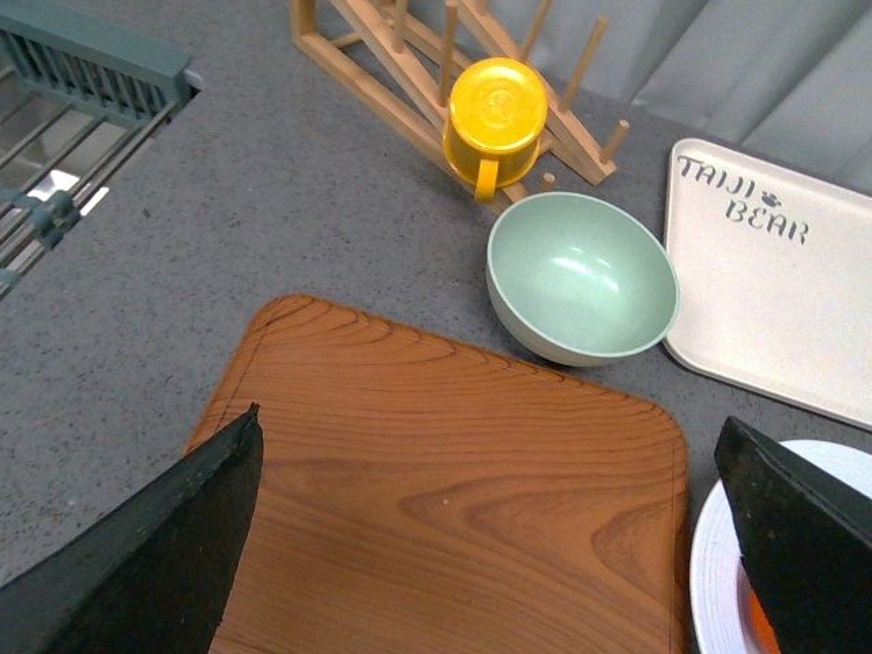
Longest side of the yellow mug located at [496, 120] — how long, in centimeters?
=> Estimated 9.3 centimeters.
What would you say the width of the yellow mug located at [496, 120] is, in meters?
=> Around 0.065 meters, I'd say.
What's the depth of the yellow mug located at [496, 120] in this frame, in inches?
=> Roughly 14.3 inches from the viewpoint.
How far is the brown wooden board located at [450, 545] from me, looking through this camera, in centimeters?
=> The brown wooden board located at [450, 545] sits about 30.7 centimeters away.
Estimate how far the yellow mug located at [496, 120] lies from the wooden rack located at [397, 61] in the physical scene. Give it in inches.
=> About 5.0 inches apart.
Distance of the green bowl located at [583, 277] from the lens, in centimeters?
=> I'd estimate 42.2 centimeters.
